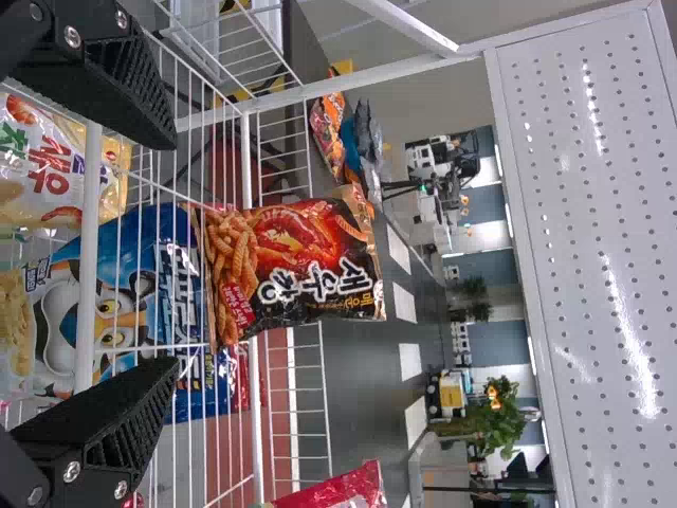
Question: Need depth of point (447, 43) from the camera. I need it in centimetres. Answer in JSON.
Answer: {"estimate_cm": 51.5}

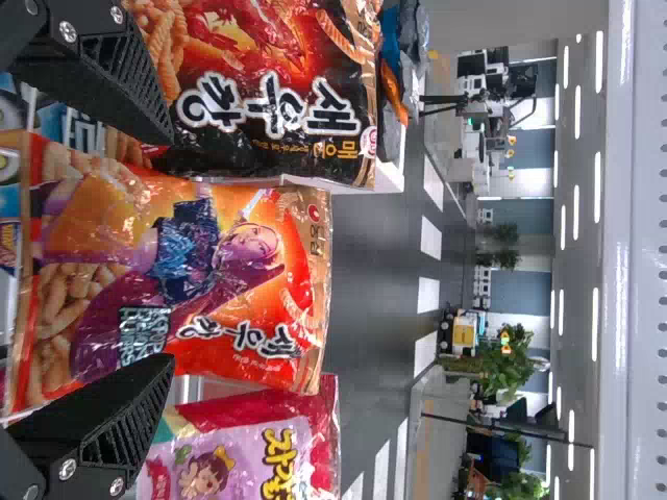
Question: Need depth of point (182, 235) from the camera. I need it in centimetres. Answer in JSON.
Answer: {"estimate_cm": 27.4}

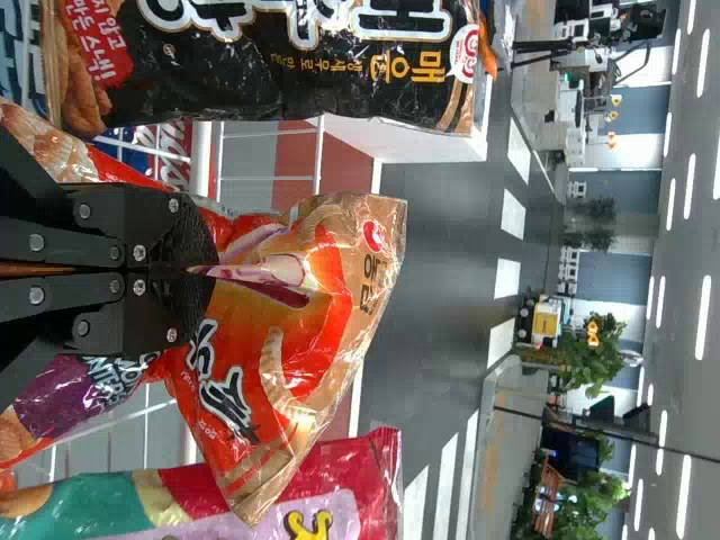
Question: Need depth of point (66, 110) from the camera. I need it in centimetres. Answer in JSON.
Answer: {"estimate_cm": 20.4}

